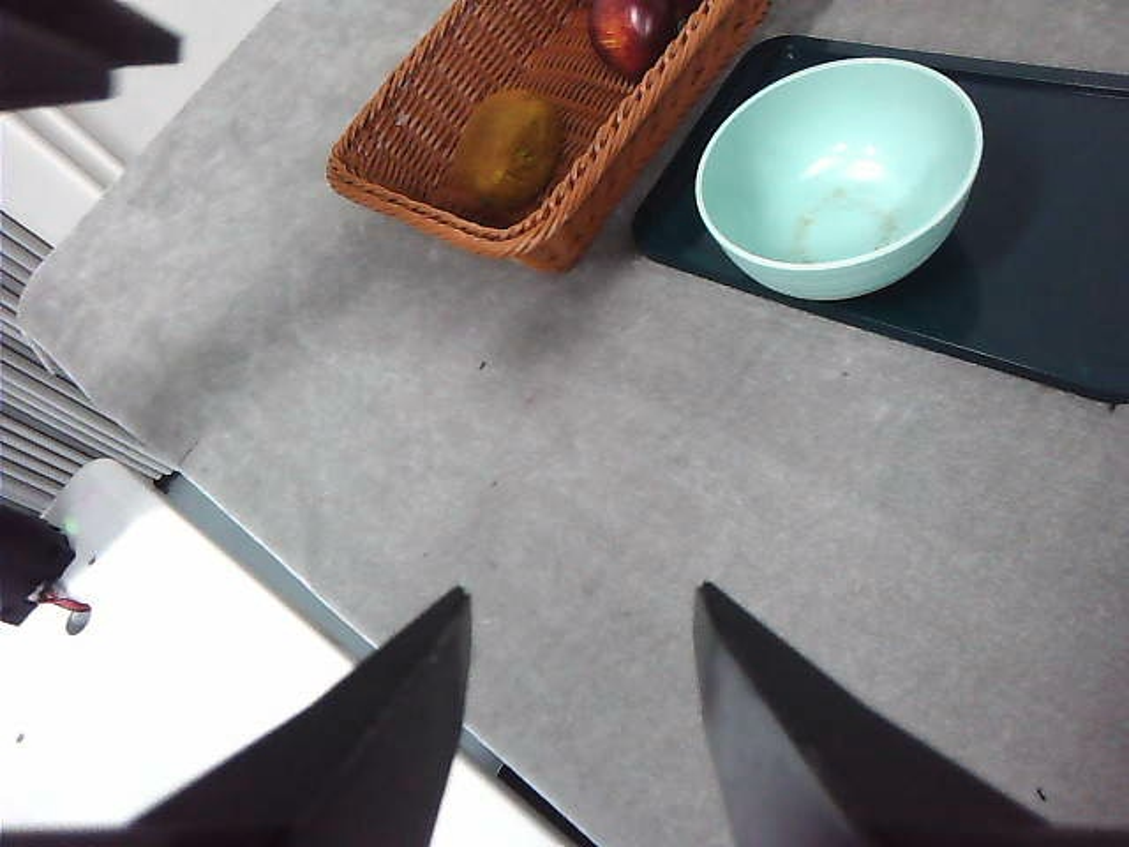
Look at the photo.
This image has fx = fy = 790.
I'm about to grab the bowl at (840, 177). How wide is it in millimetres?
118
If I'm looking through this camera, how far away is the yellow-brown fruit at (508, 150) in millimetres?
448
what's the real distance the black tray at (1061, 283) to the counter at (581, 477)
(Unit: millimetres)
227
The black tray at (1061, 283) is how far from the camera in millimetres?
340
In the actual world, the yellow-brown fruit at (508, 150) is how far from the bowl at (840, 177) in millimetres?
180
